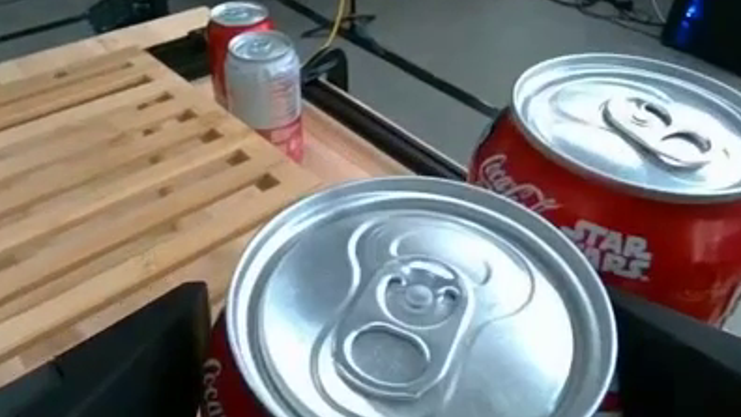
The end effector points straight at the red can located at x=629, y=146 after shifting 1.7 in to the right and 1.0 in up.
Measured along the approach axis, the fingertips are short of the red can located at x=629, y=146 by 0.7 in.
